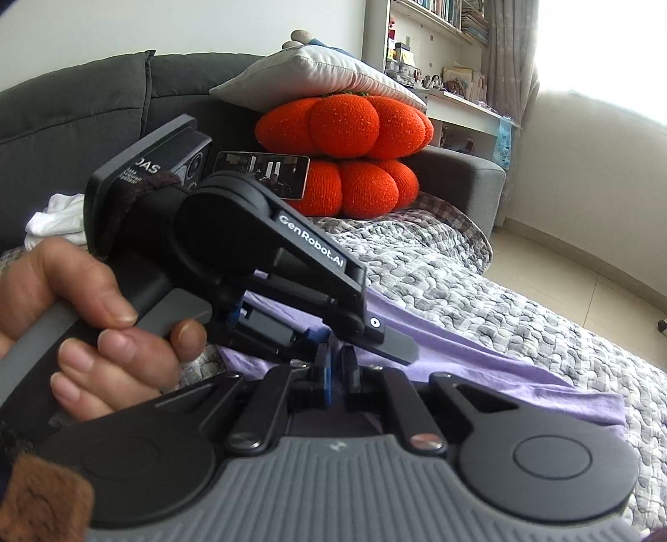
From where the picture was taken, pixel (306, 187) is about 50.1 cm away.
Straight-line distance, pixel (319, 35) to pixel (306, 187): 95.8 cm.
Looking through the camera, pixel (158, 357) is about 10.5 cm away.
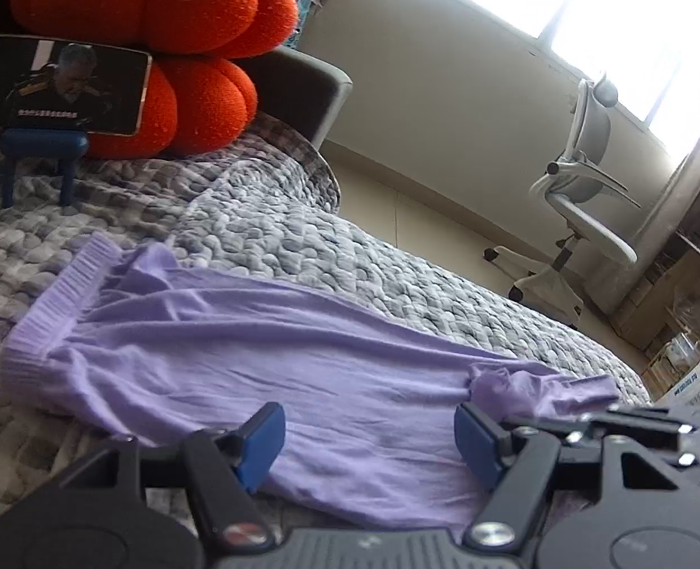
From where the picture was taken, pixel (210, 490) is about 7.0 cm away.
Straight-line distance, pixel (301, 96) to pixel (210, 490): 61.8 cm.
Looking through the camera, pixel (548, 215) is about 214.7 cm away.
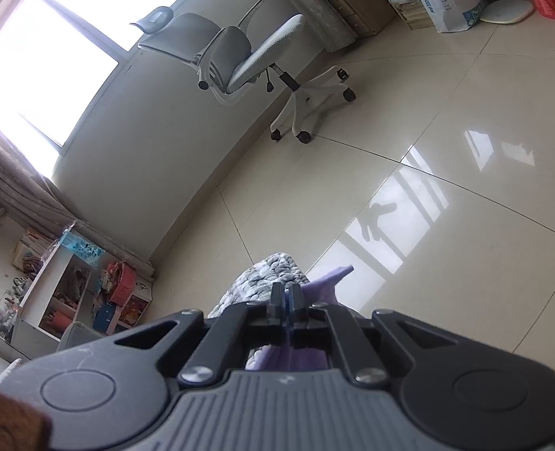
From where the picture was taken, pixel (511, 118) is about 57.3 cm away.
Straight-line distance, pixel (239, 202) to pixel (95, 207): 110.1 cm.
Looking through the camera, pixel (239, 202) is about 159.8 cm away.
